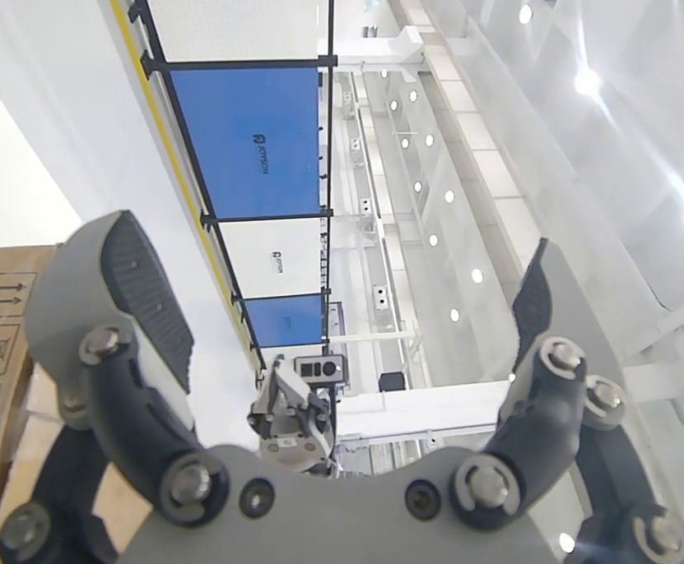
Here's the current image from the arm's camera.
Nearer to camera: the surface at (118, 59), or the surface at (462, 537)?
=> The surface at (462, 537)
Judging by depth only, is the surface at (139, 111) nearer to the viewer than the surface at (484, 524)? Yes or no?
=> No
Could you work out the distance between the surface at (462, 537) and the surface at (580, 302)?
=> 6 cm
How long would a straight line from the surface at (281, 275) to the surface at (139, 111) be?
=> 239 cm
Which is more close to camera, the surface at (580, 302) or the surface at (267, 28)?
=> The surface at (580, 302)
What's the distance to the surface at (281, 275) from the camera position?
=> 433 cm
